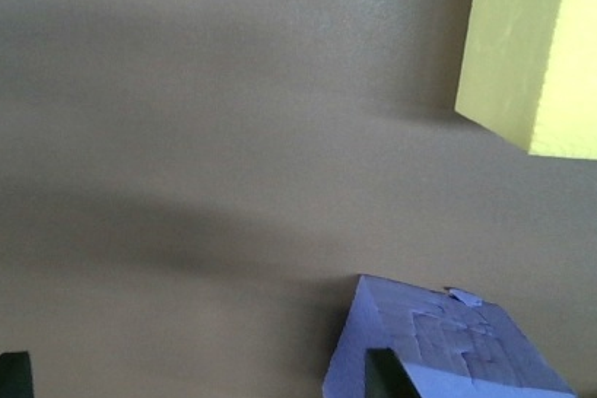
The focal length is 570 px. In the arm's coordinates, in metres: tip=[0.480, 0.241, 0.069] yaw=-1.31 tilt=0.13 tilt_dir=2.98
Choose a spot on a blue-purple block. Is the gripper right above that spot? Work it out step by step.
Blue-purple block: at (464, 353)
Spot straight below the gripper: (219, 252)
Error right in the picture ≈ 0.089 m
Error up in the picture ≈ -0.021 m
Picture right, in the arm's axes = (cos(yaw), sin(yaw)) = (cos(-1.31), sin(-1.31)) = (0.258, -0.966)
Picture up, in the arm's axes = (-sin(yaw), cos(yaw)) = (0.966, 0.258)
Move = error right · picture right + error up · picture up = 0.089 · (0.258, -0.966) + (-0.021) · (0.966, 0.258) = (0.003, -0.091) m
Target = tip + move = (0.480, 0.241) + (0.003, -0.091) = (0.483, 0.150) m
Distance to move = √(0.003² + (-0.091)²) = 0.091 m
Lined up (within 0.02 m)? 0.091 ≥ 0.02, so no
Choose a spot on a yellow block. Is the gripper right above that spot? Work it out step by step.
Yellow block: at (581, 67)
Spot straight below the gripper: (219, 252)
Error right in the picture ≈ 0.105 m
Error up in the picture ≈ 0.082 m
Picture right, in the arm's axes = (cos(yaw), sin(yaw)) = (cos(-1.31), sin(-1.31)) = (0.258, -0.966)
Picture up, in the arm's axes = (-sin(yaw), cos(yaw)) = (0.966, 0.258)
Move = error right · picture right + error up · picture up = 0.105 · (0.258, -0.966) + 0.082 · (0.966, 0.258) = (0.106, -0.080) m
Target = tip + move = (0.480, 0.241) + (0.106, -0.080) = (0.586, 0.161) m
Distance to move = √(0.106² + (-0.080)²) = 0.133 m
Lined up (within 0.02 m)? 0.133 ≥ 0.02, so no
